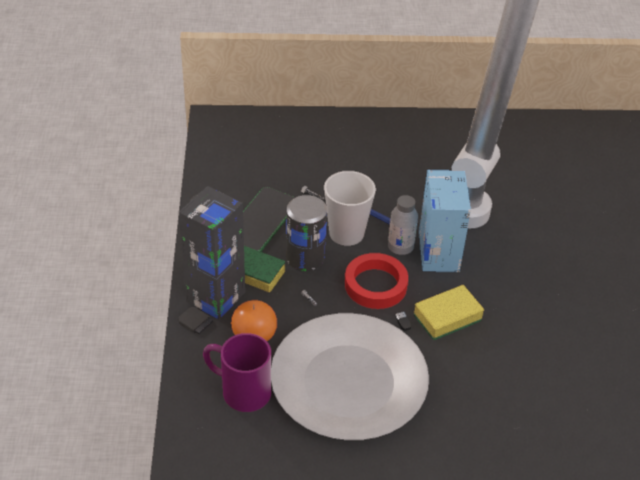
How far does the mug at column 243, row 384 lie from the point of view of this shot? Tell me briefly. 1.50 m or so.
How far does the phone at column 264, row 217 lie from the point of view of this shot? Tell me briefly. 1.83 m or so.
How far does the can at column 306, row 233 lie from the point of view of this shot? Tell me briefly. 1.68 m or so.
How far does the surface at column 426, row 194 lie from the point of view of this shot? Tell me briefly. 1.74 m or so.
